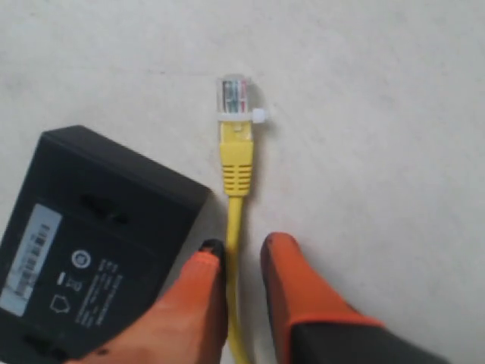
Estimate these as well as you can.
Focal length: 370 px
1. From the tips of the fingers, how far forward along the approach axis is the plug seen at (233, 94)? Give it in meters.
About 0.018m.
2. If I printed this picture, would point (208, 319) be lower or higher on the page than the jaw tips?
In the picture, point (208, 319) appears lower than the jaw tips.
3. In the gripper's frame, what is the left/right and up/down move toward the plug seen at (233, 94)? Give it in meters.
You'd move 0.004m left and 0.054m up.
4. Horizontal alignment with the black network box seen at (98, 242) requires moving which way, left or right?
The black network box seen at (98, 242)? left.
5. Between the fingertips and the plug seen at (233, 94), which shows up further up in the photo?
In the photo, the plug seen at (233, 94) appears further up.
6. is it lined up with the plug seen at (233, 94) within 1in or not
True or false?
false
